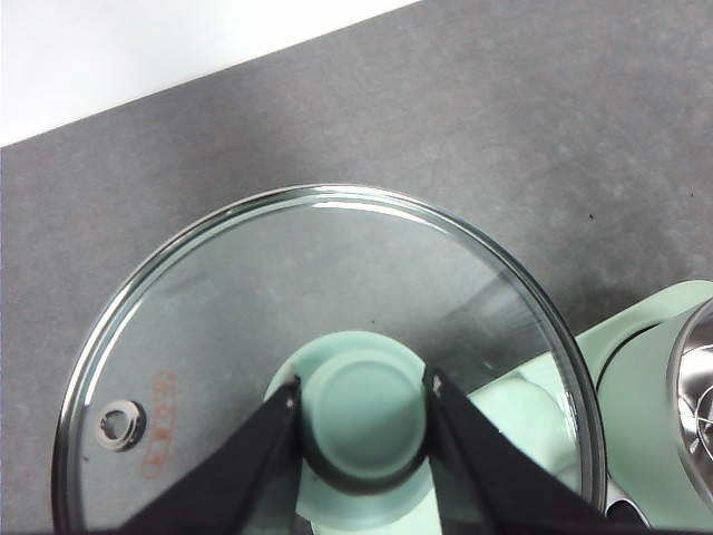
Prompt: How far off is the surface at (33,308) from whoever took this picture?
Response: The surface at (33,308) sits about 40.0 cm away.

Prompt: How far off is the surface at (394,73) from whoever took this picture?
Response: The surface at (394,73) sits about 50.5 cm away.

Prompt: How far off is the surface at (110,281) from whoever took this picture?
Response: The surface at (110,281) sits about 41.1 cm away.

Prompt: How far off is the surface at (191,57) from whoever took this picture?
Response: The surface at (191,57) sits about 46.2 cm away.

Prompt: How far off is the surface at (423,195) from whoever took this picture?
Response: The surface at (423,195) sits about 45.8 cm away.

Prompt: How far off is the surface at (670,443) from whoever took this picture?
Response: The surface at (670,443) sits about 25.9 cm away.

